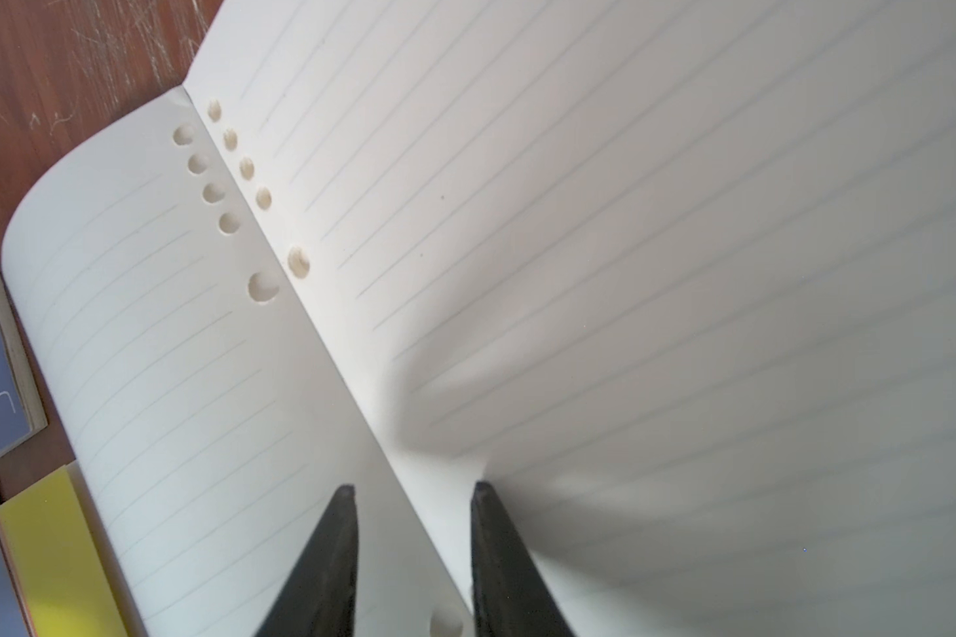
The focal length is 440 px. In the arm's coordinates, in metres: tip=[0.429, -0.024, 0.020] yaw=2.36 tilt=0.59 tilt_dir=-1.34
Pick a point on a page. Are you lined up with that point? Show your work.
Page: pixel (214, 425)
Spot straight below the gripper: (441, 496)
Gap right in the picture ≈ -0.058 m
Gap up in the picture ≈ 0.007 m
Picture right, in the arm's axes = (cos(yaw), sin(yaw)) = (cos(2.36), sin(2.36)) = (-0.710, 0.704)
Picture up, in the arm's axes = (-sin(yaw), cos(yaw)) = (-0.704, -0.710)
Move = gap right × picture right + gap up × picture up = -0.058 × (-0.710, 0.704) + 0.007 × (-0.704, -0.710) = (0.036, -0.046) m
New position = tip + move = (0.429, -0.024) + (0.036, -0.046) = (0.465, -0.070) m
Length of the move = √(0.036² + (-0.046)²) = 0.058 m
Lined up (within 0.02 m)? 0.058 ≥ 0.02, so no
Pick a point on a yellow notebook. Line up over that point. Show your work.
Yellow notebook: pixel (53, 556)
Spot straight below the gripper: (441, 496)
Gap right in the picture ≈ -0.225 m
Gap up in the picture ≈ -0.114 m
Picture right, in the arm's axes = (cos(yaw), sin(yaw)) = (cos(2.36), sin(2.36)) = (-0.710, 0.704)
Picture up, in the arm's axes = (-sin(yaw), cos(yaw)) = (-0.704, -0.710)
Move = gap right × picture right + gap up × picture up = -0.225 × (-0.710, 0.704) + (-0.114) × (-0.704, -0.710) = (0.240, -0.077) m
New position = tip + move = (0.429, -0.024) + (0.240, -0.077) = (0.669, -0.101) m
Length of the move = √(0.240² + (-0.077)²) = 0.252 m
Lined up before moving (within 0.02 m)? 0.252 ≥ 0.02, so no
